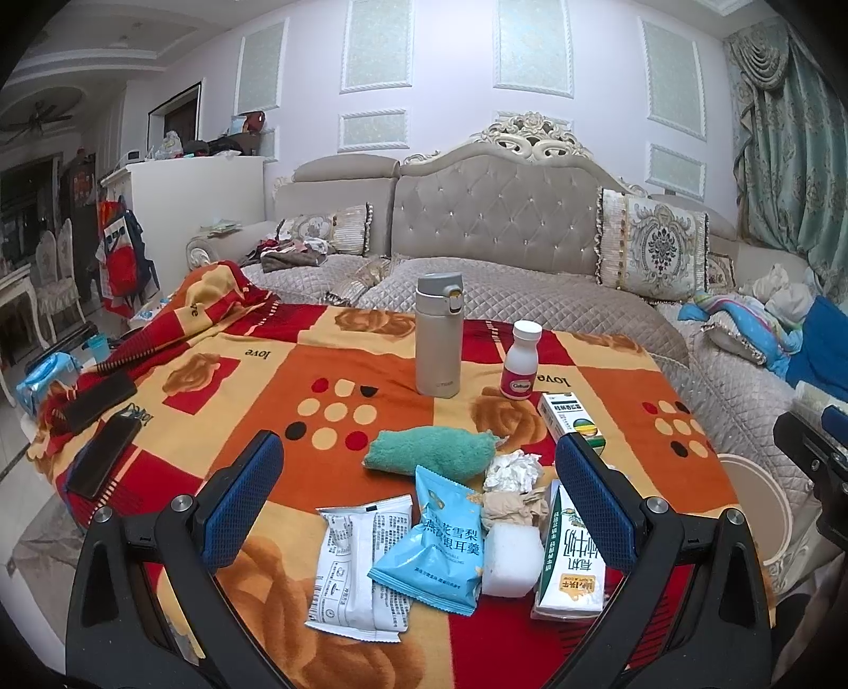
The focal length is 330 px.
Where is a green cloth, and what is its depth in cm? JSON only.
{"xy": [455, 453], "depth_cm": 30.2}
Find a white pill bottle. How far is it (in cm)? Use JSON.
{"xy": [522, 357], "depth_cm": 43.1}
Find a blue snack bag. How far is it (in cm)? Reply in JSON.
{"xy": [434, 565], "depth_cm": 20.3}
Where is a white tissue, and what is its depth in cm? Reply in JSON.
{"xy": [517, 472], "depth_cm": 30.3}
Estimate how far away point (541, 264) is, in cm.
156.5
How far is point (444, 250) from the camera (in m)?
1.686
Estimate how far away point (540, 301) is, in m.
1.174
